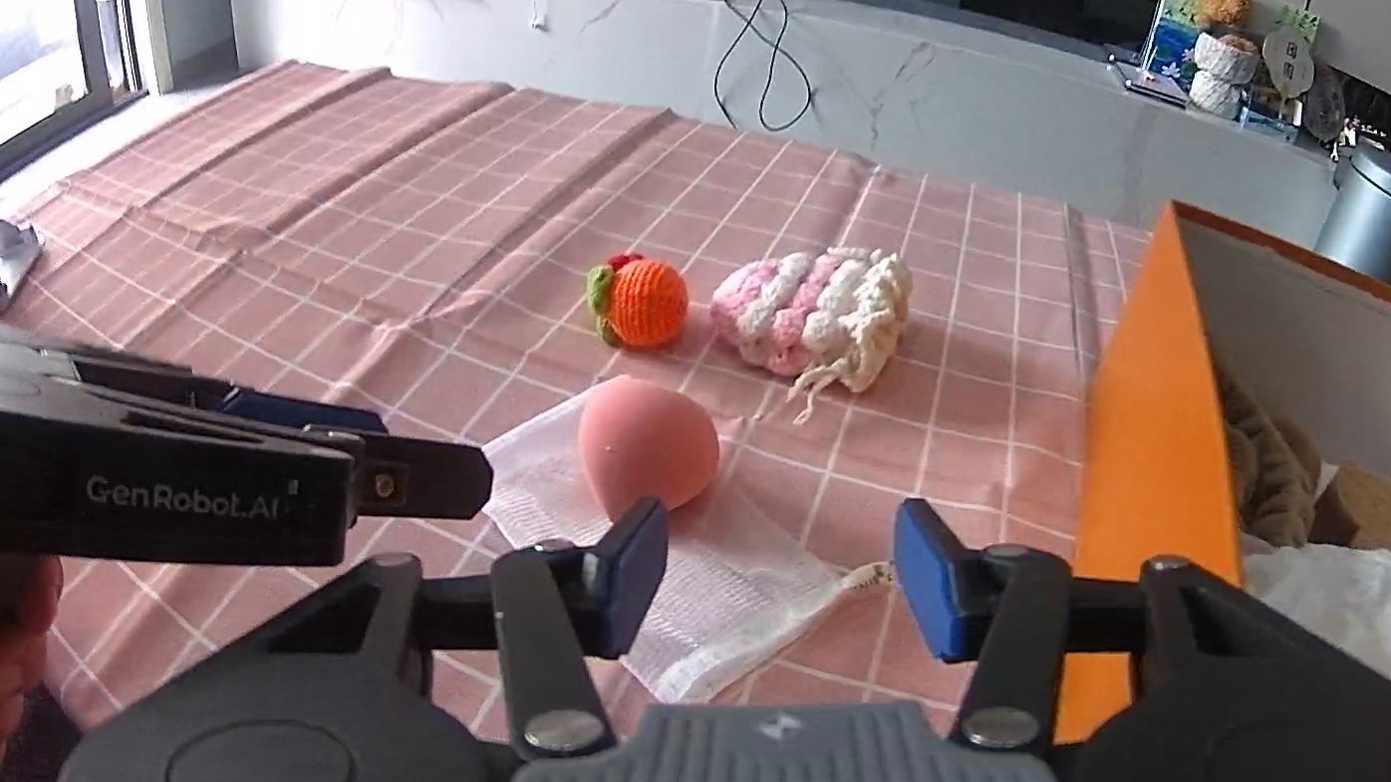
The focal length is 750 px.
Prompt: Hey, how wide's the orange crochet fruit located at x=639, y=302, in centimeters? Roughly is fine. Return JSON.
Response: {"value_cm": 5}

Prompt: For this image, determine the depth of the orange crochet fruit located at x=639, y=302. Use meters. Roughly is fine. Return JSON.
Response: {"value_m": 0.35}

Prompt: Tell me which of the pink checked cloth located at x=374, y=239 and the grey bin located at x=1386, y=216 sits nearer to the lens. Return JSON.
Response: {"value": "pink checked cloth"}

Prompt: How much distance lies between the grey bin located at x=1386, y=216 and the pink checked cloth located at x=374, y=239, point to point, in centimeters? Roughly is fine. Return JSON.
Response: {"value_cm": 155}

